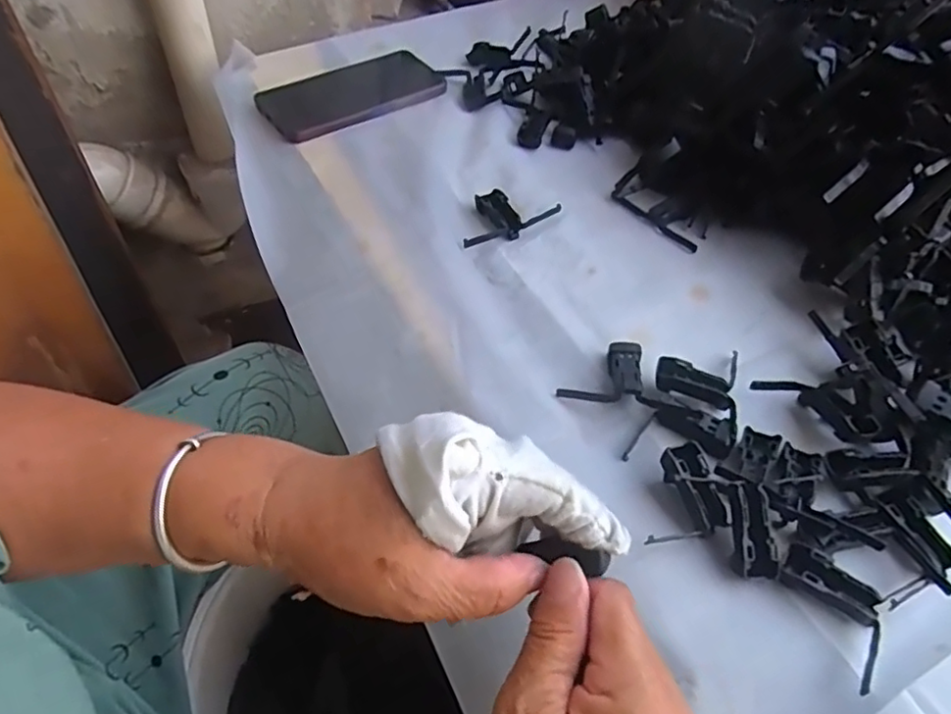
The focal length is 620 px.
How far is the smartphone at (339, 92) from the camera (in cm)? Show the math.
Opposite edges: (270, 122), (441, 72)
True size across the view ~ 16.5 cm
Size in pixels = sqrt((441 - 270)**2 + (122 - 72)**2) = 178 px
Depth = focal length * true size / size in pixels = 620 * 16.5 / 178 = 57.5 cm
